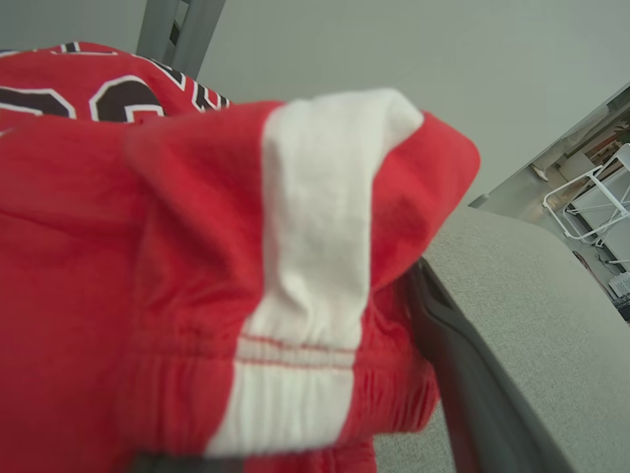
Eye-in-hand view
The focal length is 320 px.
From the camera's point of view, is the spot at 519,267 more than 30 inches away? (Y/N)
N

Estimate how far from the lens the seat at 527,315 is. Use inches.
14.3 inches from the camera.

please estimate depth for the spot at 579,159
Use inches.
I'd estimate 132.7 inches.

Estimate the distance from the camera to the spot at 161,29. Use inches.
Around 16.4 inches.

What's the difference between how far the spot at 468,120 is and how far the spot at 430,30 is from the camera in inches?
Something like 8.2 inches.

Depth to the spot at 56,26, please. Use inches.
Close to 14.9 inches.

